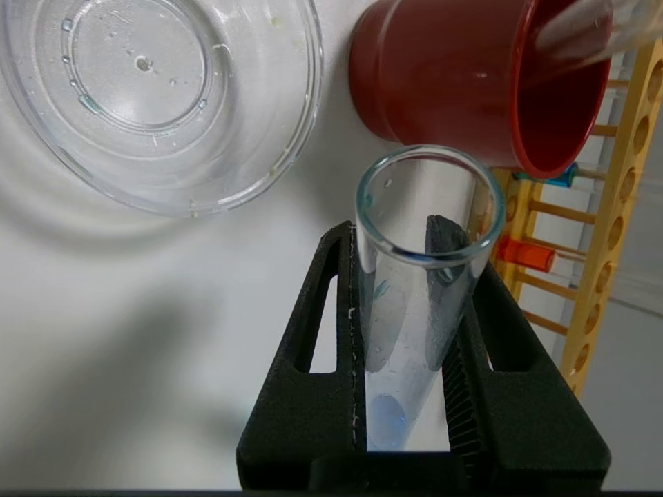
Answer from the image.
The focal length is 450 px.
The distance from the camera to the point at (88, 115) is 148 millimeters.
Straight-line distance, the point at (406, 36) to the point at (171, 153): 101 millimeters.
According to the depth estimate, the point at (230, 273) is 199 millimeters from the camera.
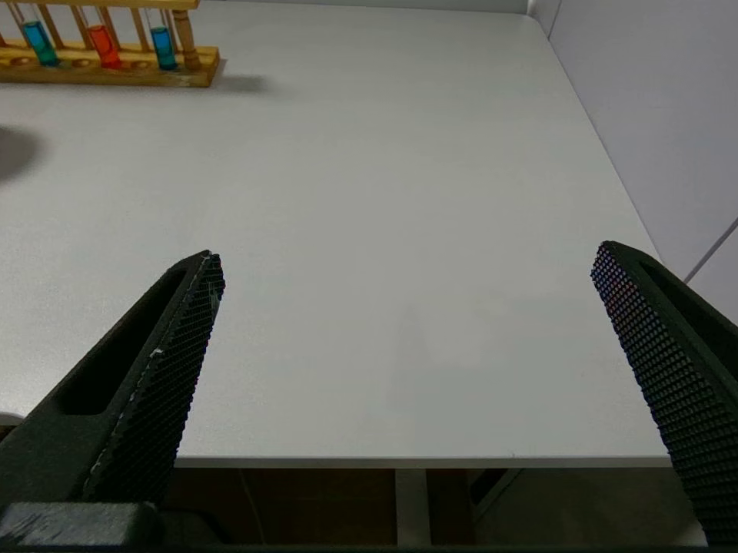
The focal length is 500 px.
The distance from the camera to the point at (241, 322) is 330 millimeters.
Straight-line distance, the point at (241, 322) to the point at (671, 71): 372 millimeters.
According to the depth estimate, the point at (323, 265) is 367 millimeters from the camera.
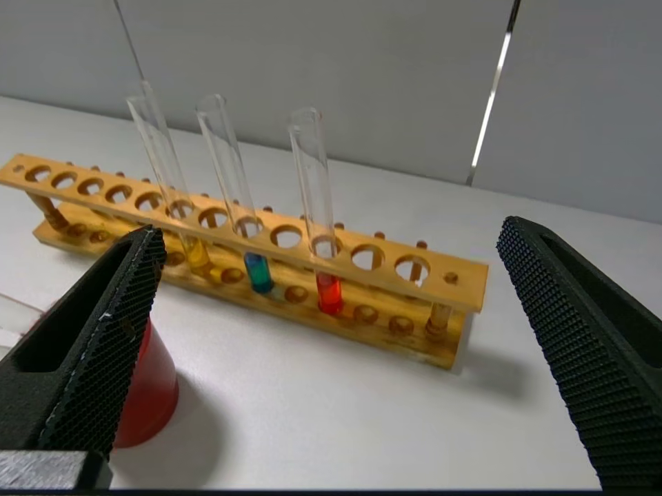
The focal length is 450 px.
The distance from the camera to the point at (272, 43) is 440 millimeters.
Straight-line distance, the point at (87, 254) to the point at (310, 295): 223 millimeters.
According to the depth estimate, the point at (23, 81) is 608 millimeters from the camera.
